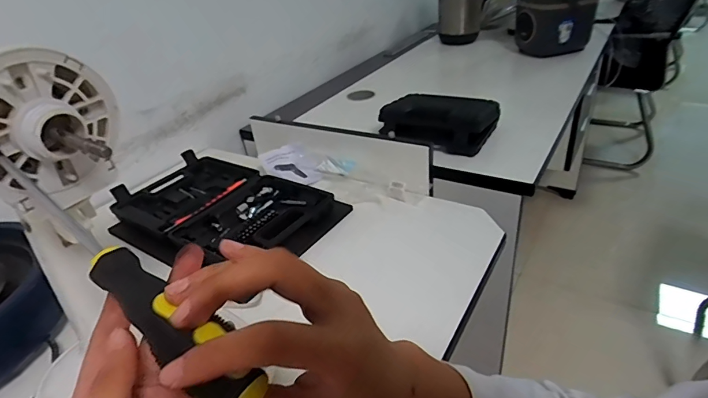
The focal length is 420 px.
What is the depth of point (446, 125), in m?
0.840
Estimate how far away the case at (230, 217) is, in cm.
70.9
